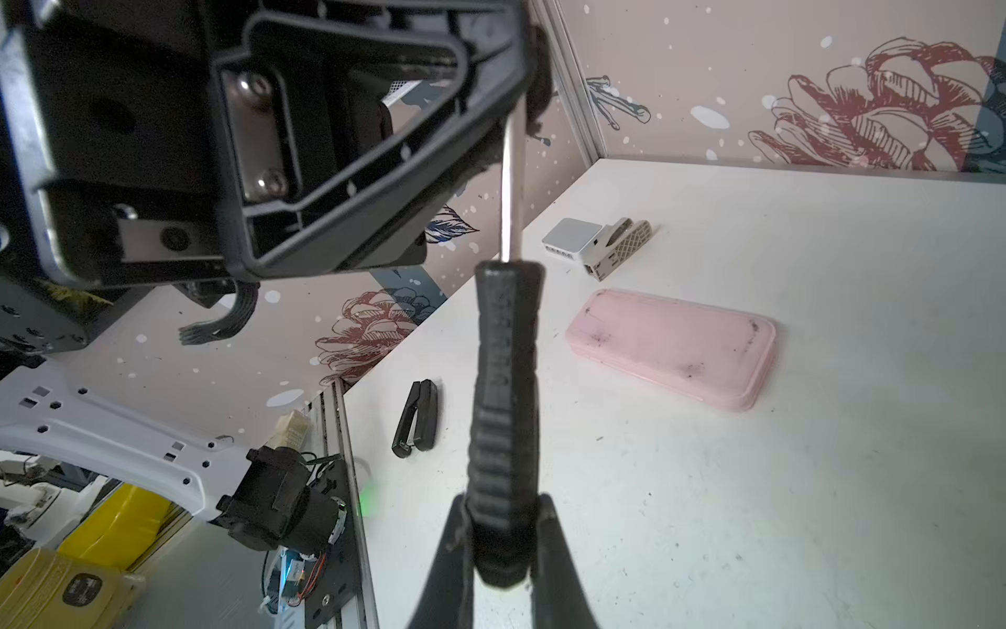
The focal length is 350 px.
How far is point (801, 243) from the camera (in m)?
0.39
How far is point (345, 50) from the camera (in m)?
0.09
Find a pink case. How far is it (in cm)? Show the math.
Position in the image: (703, 350)
Edges: (586, 303), (766, 372)
Span in the image = √((766 − 586)² + (372 − 303)²) = 193 px
True span ≈ 19.7 cm
Distance from the camera = focal length × true span / span in the image = 350 × 19.7 / 193 = 35.7 cm
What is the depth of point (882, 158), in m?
0.42
